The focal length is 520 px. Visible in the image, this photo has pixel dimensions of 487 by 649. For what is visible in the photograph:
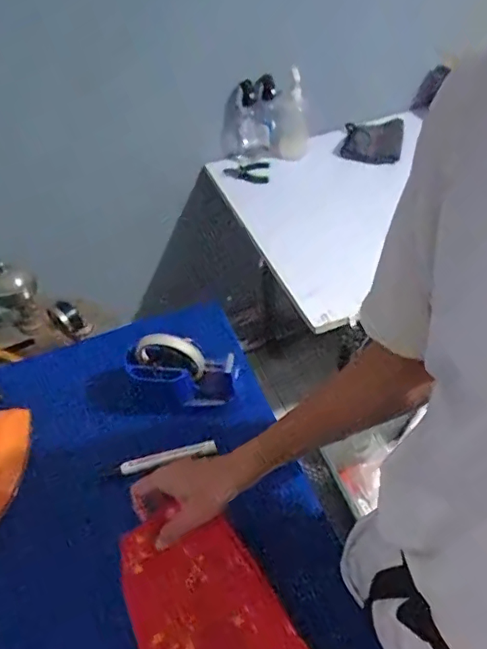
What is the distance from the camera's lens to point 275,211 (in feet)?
4.01

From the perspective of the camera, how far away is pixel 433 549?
1.112 ft

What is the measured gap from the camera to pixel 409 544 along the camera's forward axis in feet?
1.17

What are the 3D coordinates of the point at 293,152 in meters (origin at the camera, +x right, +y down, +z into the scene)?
(0.124, -0.425, 1.282)

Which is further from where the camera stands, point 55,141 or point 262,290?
point 262,290

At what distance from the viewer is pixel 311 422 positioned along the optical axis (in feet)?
1.72

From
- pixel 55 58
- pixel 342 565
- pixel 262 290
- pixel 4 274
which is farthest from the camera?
pixel 262 290

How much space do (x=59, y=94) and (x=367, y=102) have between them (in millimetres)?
1032

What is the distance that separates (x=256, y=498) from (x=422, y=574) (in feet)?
0.87

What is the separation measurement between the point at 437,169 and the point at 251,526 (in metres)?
0.43

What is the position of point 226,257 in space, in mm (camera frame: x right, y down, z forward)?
(-40, -152, 1178)

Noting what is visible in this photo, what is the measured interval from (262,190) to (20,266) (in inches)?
21.83

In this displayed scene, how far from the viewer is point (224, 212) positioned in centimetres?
118.1

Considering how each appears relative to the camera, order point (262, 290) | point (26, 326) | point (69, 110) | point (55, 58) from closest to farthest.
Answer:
1. point (55, 58)
2. point (69, 110)
3. point (26, 326)
4. point (262, 290)

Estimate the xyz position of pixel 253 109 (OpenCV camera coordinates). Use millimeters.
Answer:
(21, -481, 1166)

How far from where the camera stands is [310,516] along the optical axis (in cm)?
59.2

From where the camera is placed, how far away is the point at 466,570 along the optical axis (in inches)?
12.63

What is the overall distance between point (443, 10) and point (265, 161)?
1.893 feet

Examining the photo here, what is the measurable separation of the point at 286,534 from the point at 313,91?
976 millimetres

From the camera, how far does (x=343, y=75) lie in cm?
120.8

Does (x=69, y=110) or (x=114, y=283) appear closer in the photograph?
(x=69, y=110)

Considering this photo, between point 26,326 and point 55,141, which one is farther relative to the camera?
point 26,326

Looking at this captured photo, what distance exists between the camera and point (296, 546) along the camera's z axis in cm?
57.8
